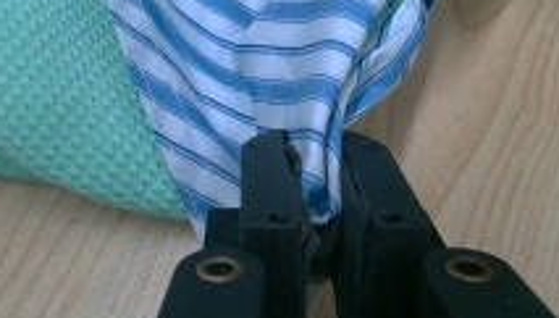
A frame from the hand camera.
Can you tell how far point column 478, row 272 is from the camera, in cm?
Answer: approximately 7.1 cm
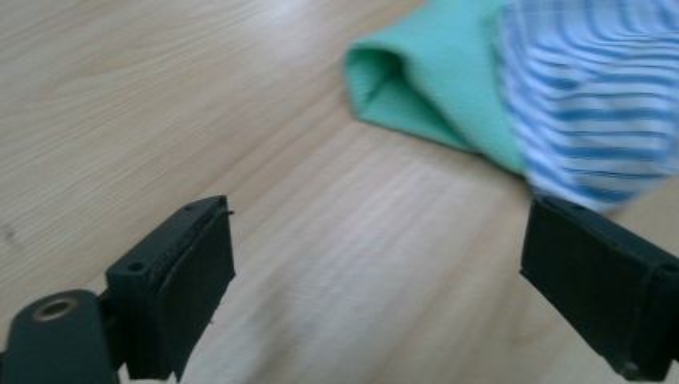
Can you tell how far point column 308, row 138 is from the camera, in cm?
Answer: approximately 16.5 cm
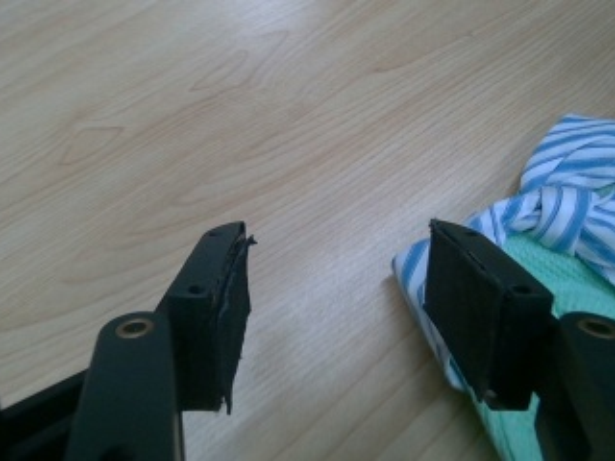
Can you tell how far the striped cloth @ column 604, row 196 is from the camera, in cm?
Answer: approximately 15.6 cm
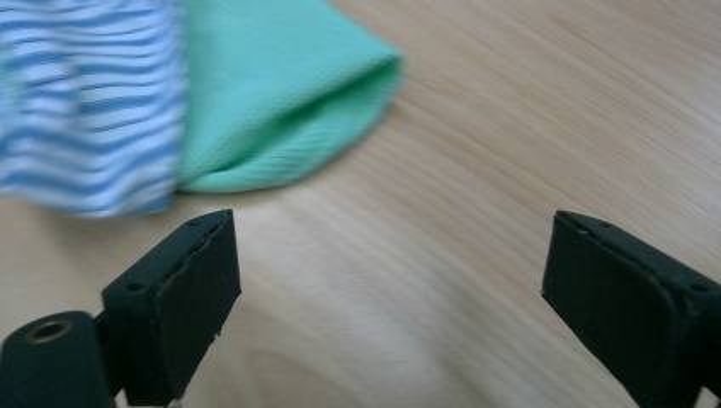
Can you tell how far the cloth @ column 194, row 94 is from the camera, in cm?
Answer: approximately 14.5 cm
